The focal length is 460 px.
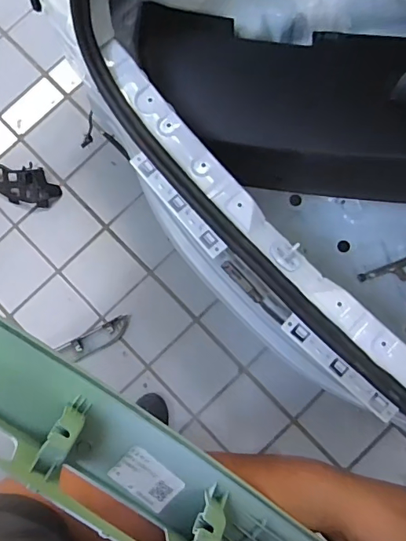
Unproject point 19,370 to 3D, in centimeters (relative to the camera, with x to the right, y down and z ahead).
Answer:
(-11.7, 6.4, 27.5)

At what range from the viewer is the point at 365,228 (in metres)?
1.167

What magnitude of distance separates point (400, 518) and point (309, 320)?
0.536 meters

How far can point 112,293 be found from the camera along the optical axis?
1442 millimetres

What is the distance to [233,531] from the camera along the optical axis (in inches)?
12.99

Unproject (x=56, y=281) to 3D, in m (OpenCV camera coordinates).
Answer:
(-0.482, 0.040, 1.440)

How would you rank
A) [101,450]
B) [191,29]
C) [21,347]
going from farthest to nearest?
[191,29], [101,450], [21,347]

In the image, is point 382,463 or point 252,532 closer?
point 252,532

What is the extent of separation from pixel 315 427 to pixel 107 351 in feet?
2.237

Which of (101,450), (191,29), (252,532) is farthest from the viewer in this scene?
(191,29)

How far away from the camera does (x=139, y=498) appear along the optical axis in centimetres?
31.0

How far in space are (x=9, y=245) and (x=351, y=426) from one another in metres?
1.231

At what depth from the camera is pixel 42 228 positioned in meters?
1.473

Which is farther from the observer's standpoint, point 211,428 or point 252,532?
point 211,428

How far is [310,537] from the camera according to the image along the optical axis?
34.2cm

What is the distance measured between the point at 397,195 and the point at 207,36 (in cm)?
57.3

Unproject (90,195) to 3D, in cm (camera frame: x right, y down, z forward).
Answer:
(-38.7, -25.1, 153.1)

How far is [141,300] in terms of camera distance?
144.6 centimetres

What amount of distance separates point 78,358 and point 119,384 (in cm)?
15.3

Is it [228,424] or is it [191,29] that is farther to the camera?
[228,424]

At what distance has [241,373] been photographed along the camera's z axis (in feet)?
4.730

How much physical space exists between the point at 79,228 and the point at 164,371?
543 millimetres

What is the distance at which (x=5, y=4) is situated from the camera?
1.590m
